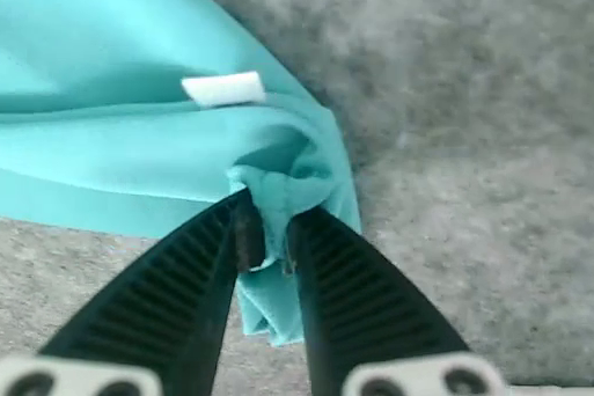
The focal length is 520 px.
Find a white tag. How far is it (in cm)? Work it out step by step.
Location: (222, 88)
Edges: (186, 93), (263, 86)
Size in pixels = √((263 − 186)² + (93 − 86)²) = 77 px
Real size ≈ 1.8 cm
Depth = focal length × real size ÷ size in pixels = 520 × 1.8 ÷ 77 = 12.2 cm
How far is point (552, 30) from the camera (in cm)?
10.8
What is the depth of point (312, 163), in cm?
12.2
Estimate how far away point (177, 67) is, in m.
0.116
